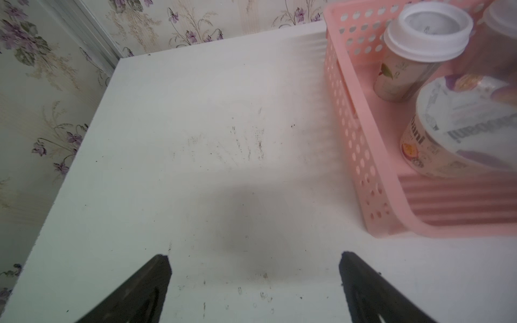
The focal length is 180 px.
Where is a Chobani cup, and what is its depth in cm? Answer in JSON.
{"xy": [458, 140], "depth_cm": 14.8}
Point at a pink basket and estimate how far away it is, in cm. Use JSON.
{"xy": [451, 203], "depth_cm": 17.9}
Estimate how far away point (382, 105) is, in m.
0.243
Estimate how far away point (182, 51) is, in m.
0.377
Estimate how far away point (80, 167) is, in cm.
27.8
